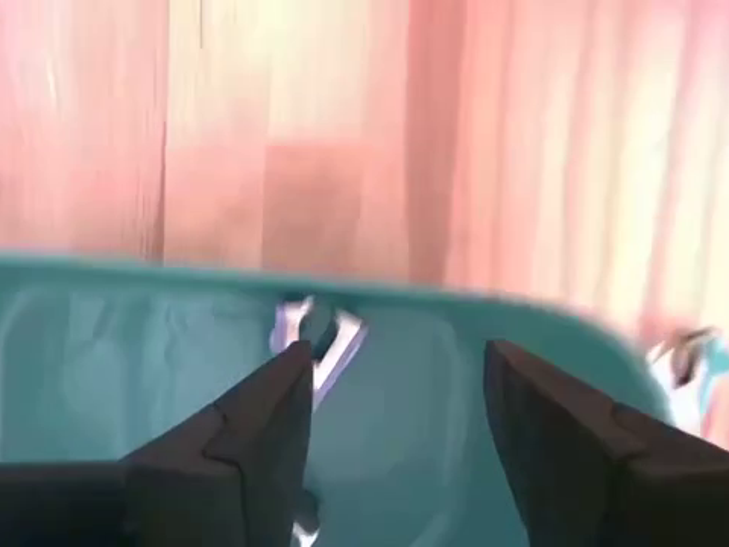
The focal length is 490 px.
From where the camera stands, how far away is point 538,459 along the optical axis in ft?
0.264

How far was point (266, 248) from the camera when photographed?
0.239m

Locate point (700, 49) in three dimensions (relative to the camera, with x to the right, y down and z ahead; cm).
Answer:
(17.5, -11.7, 25.7)

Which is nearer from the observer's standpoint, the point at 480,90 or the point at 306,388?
the point at 306,388

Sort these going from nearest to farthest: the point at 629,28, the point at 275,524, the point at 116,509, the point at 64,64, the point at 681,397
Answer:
the point at 116,509 < the point at 275,524 < the point at 64,64 < the point at 629,28 < the point at 681,397

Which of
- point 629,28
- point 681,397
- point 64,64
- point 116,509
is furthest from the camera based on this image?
point 681,397

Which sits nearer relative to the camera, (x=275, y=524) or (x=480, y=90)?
(x=275, y=524)

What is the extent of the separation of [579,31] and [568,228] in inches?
3.90

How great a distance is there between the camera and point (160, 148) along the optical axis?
22.7cm

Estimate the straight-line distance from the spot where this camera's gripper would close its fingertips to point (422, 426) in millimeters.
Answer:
161

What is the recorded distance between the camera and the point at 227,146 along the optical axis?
0.231 meters

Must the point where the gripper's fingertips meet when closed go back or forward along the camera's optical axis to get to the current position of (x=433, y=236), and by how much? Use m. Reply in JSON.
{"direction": "forward", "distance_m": 0.141}

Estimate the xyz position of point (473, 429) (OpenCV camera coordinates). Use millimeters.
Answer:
(57, 82, 259)

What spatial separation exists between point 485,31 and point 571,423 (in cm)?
22.3

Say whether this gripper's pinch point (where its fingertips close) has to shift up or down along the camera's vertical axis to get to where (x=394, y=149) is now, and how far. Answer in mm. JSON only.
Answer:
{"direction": "up", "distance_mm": 80}

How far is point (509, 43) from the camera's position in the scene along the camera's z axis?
0.244 m

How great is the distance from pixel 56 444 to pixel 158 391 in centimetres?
5.5

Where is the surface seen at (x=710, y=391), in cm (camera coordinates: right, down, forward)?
(19.6, 6.7, 27.9)

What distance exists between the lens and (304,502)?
9.79 inches

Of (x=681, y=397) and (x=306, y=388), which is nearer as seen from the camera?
(x=306, y=388)

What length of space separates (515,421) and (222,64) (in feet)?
0.680

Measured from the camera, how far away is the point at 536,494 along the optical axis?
0.081m

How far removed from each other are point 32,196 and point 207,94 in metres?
0.093

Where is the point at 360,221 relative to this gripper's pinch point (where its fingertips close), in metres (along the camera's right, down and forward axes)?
(-0.011, -0.045, 0.135)

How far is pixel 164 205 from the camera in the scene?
231 mm

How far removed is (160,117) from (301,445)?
191 millimetres

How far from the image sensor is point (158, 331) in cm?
23.3
